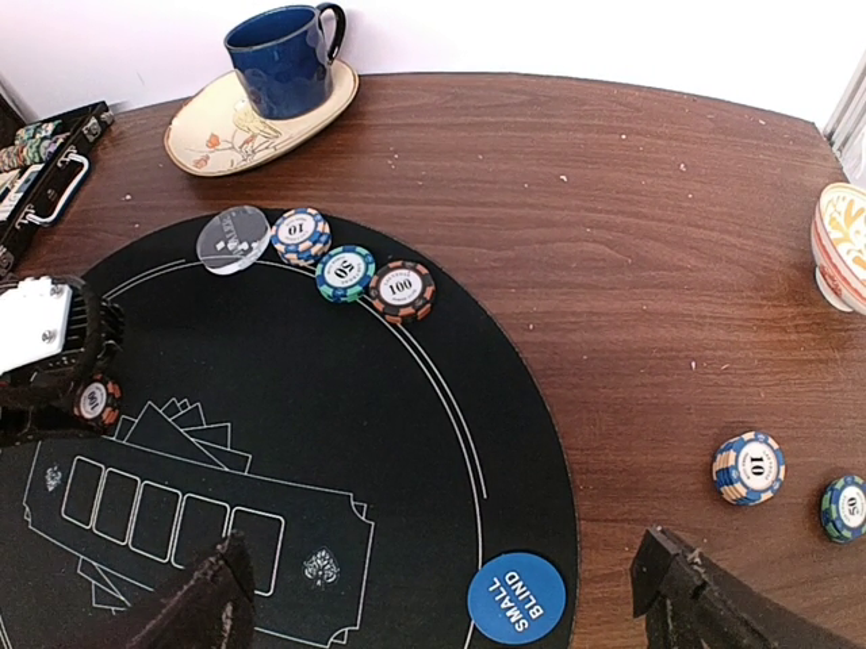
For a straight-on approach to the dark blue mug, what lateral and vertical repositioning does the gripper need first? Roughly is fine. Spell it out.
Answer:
Left by thirteen centimetres, up by sixteen centimetres.
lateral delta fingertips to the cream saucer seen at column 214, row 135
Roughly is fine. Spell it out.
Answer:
Left by twenty-three centimetres.
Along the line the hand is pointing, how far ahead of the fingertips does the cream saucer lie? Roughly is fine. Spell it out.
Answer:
Thirty-seven centimetres.
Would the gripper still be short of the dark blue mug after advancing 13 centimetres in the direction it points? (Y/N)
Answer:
Y.
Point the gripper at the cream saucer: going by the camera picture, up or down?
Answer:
Up.
